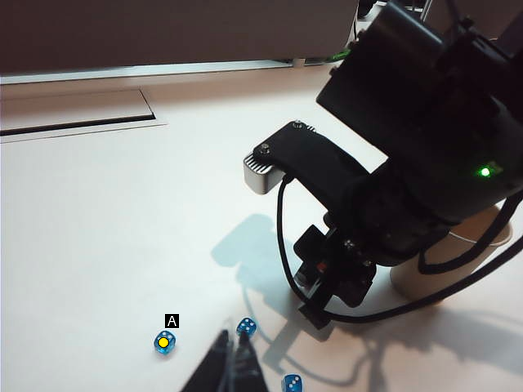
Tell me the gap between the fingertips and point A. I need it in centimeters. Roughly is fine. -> roughly 20 centimeters
